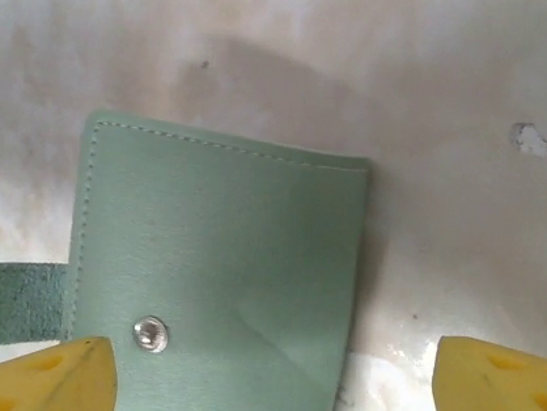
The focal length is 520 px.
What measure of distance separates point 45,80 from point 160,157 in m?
0.166

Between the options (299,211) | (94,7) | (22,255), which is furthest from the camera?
(22,255)

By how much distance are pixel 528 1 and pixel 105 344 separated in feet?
0.343

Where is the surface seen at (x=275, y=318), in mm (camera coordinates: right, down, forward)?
(0, 27, 126)

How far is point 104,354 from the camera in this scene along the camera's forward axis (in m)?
0.091

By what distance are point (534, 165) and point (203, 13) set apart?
0.378 ft

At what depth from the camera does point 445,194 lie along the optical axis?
0.383 feet

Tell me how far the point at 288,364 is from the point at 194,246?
3.7 centimetres

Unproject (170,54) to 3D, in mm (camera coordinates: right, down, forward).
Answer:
(-37, -55, 182)

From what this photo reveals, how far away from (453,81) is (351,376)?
0.257ft

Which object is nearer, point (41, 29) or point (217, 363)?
point (217, 363)

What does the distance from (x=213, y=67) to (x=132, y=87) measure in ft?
0.159

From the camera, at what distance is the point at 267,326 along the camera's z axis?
127 millimetres

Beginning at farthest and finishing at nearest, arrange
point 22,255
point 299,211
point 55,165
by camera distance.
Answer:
point 22,255 → point 55,165 → point 299,211

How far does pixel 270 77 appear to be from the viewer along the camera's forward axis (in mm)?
150

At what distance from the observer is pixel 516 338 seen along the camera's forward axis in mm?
109

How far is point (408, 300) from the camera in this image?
0.125m

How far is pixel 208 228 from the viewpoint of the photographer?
0.122 meters

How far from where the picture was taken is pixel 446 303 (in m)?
0.118

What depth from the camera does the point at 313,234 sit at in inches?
4.85

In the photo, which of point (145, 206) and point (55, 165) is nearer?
point (145, 206)

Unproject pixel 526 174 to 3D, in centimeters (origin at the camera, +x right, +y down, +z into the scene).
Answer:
(5.2, -0.6, 10.5)

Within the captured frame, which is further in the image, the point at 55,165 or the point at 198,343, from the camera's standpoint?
the point at 55,165
